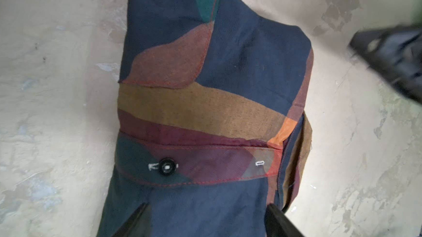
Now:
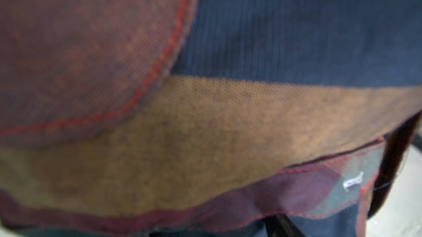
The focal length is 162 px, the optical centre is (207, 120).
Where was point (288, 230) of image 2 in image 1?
on the gripper
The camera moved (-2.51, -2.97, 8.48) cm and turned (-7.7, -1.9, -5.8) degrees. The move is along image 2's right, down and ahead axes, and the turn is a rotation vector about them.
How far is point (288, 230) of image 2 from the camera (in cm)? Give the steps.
Same point in image 1: it moves with the camera, so can't triangulate
Depth by eye ≈ 7.5 cm
